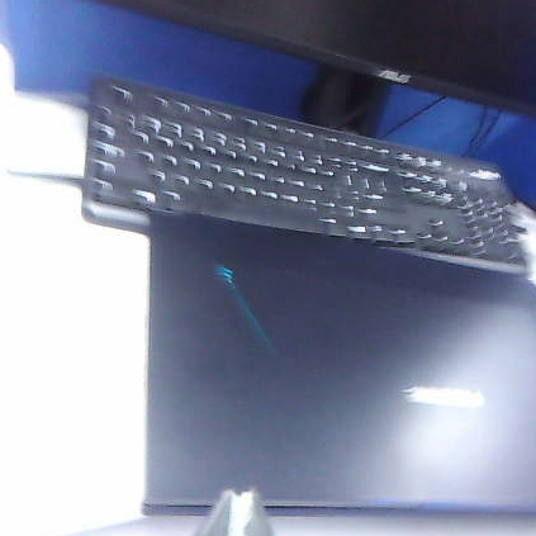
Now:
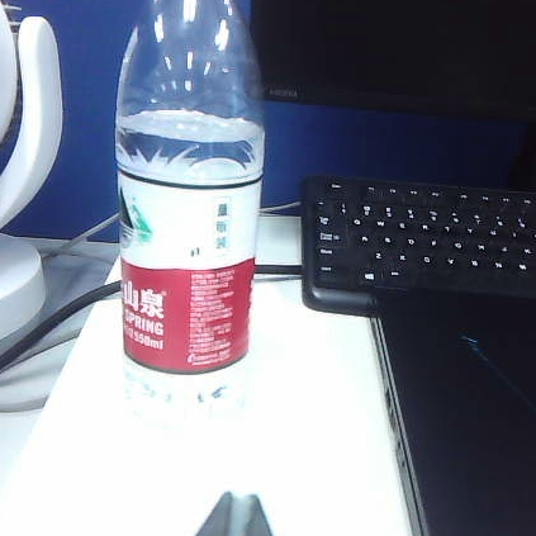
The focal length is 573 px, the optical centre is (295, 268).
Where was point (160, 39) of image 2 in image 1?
out of view
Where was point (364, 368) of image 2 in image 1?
[128, 288]
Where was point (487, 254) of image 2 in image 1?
[265, 183]
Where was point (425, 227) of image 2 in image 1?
[212, 150]
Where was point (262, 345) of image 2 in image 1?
[23, 256]
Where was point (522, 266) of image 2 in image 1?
[294, 198]
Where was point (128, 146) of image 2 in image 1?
out of view
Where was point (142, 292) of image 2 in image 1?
out of view
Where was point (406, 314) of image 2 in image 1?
[174, 241]
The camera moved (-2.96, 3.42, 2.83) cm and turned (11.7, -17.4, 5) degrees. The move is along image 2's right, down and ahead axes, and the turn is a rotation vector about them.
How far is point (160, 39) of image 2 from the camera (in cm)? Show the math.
Match in image 1: out of view, so can't triangulate
Depth by eye ≈ 21.5 cm
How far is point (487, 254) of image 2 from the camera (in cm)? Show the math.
Match in image 1: (265, 183)
Lens distortion: small
Without the rotation = (265, 183) rotated by (-11.7, 17.4, -5) degrees = (440, 296)
Shift in x = 440 - 487 = -47 px
Pixels from centre = 440 - 295 = 145 px
Depth = (focal length × move right - pixels from centre × move ahead) / shift = (573 × (-2.96) - 145 × 2.83) / (-47) = (-1696.08 - 410.35) / (-47) = -2106.43 / (-47) = 44.8 cm
